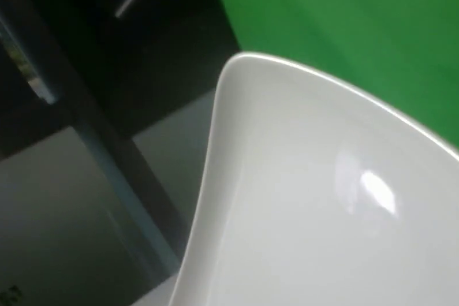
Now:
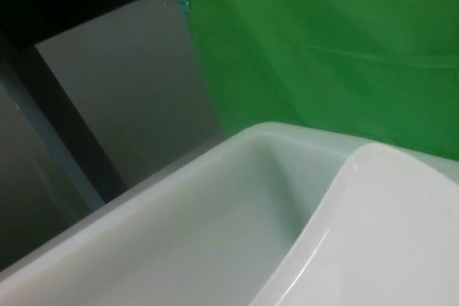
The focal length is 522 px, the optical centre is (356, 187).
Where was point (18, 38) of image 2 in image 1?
[121, 124]
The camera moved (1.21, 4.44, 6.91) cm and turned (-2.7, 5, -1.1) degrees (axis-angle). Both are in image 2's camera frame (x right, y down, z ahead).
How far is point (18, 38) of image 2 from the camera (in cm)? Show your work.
In image 1: (121, 124)
Lens distortion: small
Corrected for the turn = (121, 124) rotated by (2.7, -5, 1.1) degrees = (63, 90)
Disparity in y = 90 − 38 = 52 px
Pixels from centre = 90 − 187 = -97 px
Depth = (focal length × move down − pixels from centre × move ahead) / disparity = (522 × 4.44 − (-97) × 6.91) / 52 = (2317.68 − (-670.27)) / 52 = 2987.95 / 52 = 57.5 cm
